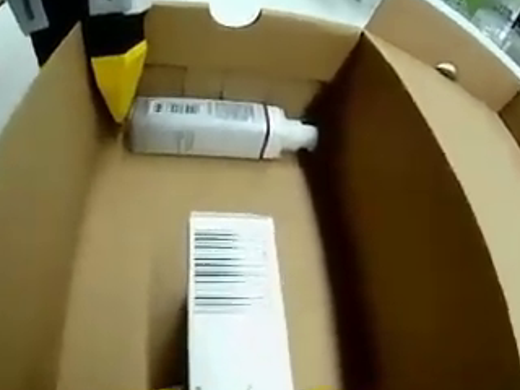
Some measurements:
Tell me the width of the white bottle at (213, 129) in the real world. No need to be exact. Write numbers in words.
three centimetres

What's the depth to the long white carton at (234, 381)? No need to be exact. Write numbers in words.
eight centimetres

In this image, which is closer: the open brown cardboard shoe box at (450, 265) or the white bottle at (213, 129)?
the open brown cardboard shoe box

